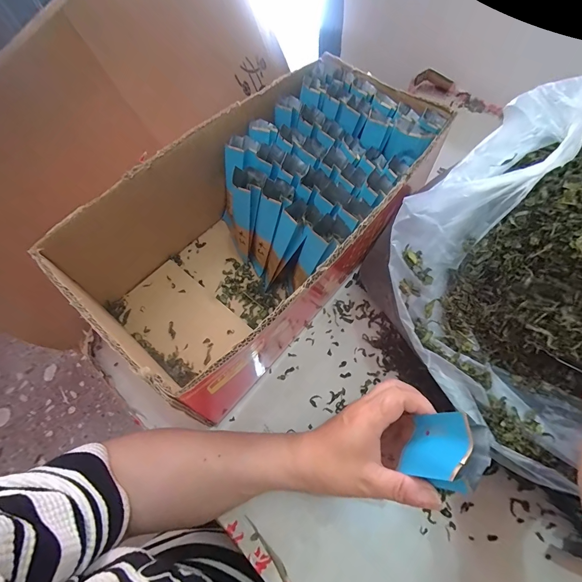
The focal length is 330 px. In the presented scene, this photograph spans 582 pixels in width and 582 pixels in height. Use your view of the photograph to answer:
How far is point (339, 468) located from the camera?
0.264 m

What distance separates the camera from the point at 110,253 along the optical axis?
434 millimetres

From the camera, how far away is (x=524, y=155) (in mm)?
312

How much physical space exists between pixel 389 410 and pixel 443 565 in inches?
6.42

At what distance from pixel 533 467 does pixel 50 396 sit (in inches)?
48.91

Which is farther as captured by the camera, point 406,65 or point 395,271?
point 406,65

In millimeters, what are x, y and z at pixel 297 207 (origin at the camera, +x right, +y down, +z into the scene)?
(8, -94, 370)

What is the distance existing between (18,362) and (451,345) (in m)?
1.362

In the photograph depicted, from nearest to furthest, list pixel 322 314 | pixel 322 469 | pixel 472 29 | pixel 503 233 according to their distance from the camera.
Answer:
pixel 322 469
pixel 503 233
pixel 322 314
pixel 472 29

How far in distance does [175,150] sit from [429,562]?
1.636 ft

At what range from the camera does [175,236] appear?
51.7 centimetres

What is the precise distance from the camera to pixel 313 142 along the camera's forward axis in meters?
0.422

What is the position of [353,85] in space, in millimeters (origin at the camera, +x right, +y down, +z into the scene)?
(84, -279, 446)

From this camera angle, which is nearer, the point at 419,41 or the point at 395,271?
the point at 395,271

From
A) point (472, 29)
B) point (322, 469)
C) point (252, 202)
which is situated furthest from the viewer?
point (472, 29)

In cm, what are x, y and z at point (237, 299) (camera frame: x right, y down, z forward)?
(-7.1, 1.1, 43.7)

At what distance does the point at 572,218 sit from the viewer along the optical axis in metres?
0.274

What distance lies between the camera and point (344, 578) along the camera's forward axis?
29.7 centimetres

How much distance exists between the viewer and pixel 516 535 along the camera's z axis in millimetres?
306

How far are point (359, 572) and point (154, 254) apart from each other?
0.465 meters

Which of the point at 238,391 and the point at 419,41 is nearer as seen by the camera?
the point at 238,391

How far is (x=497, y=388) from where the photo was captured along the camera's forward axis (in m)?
0.266

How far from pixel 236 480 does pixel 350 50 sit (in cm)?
93.1
